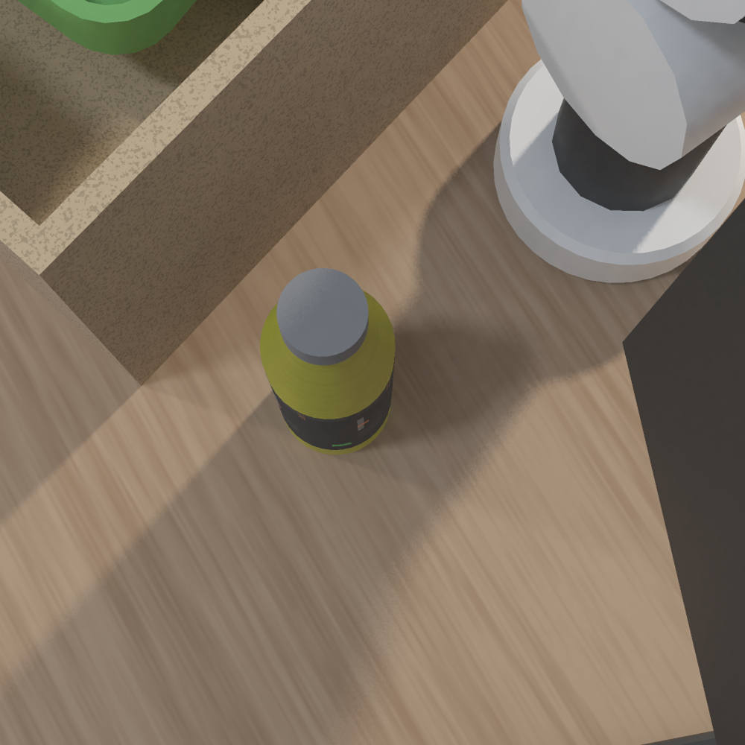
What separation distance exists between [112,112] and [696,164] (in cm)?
26.9

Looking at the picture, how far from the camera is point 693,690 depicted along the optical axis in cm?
51.2

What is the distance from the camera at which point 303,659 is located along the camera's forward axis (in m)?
0.515

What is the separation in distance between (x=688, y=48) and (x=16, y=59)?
342mm

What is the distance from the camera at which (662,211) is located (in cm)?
52.1

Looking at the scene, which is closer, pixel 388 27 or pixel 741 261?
pixel 741 261

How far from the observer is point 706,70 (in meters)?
0.365

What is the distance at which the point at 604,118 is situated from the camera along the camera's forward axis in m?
0.419

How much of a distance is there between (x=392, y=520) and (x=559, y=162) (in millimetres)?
172

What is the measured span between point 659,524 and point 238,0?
1.036 feet

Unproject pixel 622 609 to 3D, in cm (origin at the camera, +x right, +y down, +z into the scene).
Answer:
(10.8, 10.3, 51.9)

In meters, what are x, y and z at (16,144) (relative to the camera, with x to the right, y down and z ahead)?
(-0.167, -0.107, 0.562)

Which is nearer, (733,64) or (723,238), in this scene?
(723,238)

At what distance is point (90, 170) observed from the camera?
1.835 feet

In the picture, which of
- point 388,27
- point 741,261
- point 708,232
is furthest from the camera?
point 708,232

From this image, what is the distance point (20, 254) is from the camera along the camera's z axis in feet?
1.233

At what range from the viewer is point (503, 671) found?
0.514 m

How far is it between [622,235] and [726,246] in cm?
22.5

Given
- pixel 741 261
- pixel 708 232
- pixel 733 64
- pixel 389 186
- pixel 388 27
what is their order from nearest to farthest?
pixel 741 261, pixel 733 64, pixel 388 27, pixel 708 232, pixel 389 186

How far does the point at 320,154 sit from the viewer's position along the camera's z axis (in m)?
0.515

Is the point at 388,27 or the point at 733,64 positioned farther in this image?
the point at 388,27

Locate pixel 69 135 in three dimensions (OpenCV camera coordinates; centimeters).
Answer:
(-14.2, -11.1, 56.3)

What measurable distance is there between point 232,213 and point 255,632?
0.180 metres
